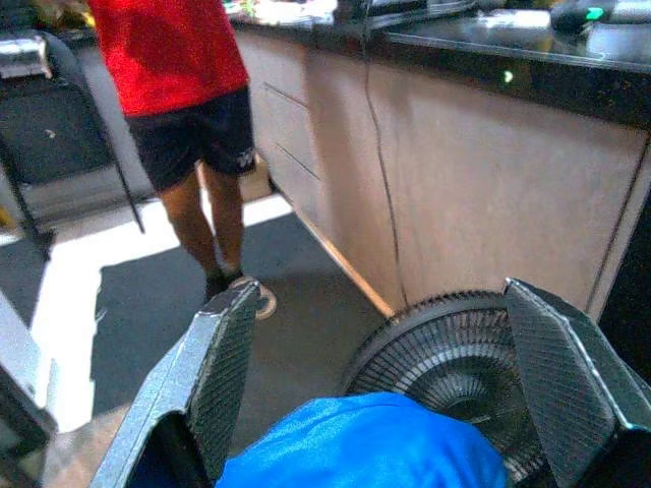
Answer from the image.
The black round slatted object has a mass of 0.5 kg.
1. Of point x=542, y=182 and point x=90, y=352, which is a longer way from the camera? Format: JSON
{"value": "point x=90, y=352"}
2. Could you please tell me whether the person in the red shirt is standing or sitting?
Standing
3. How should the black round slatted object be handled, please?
Gently, holding its outer rim
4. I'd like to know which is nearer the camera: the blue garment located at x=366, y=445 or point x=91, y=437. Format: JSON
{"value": "blue garment located at x=366, y=445"}
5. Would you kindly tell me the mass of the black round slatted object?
0.5 kg
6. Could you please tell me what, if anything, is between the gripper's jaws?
A bright blue, soft-looking cloth item is between the jaws, though it is not clear whether they are gripping it.
